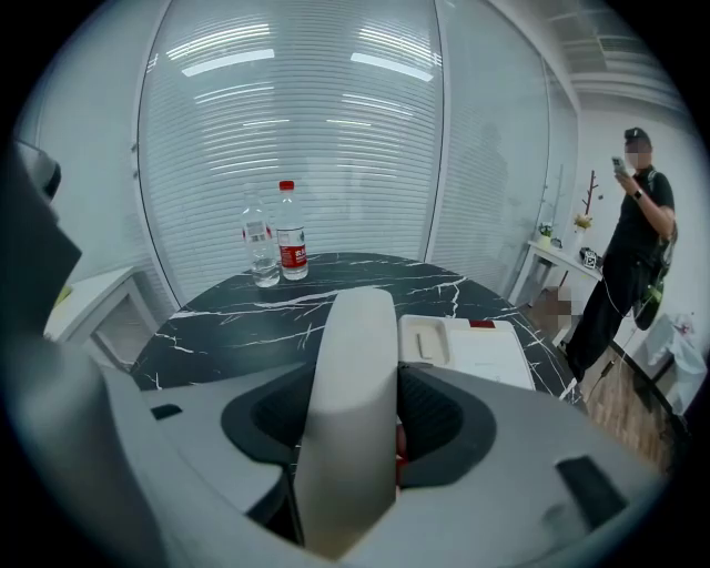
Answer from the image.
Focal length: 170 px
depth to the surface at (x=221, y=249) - 18.9 in.
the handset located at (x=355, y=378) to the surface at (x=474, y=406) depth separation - 1.9 in.
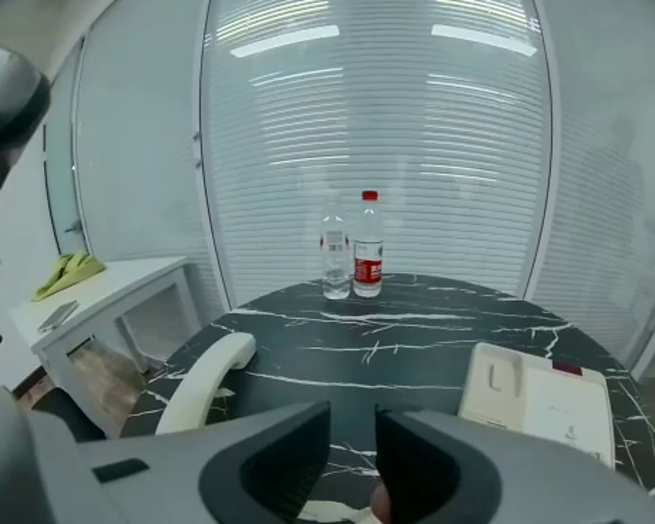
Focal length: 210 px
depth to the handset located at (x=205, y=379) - 7.9 in.
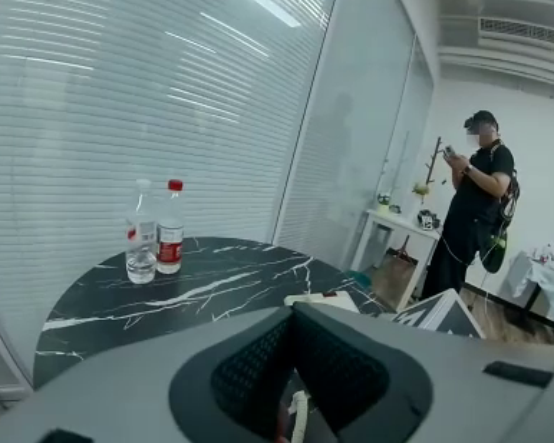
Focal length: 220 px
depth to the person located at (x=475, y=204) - 42.7 in.
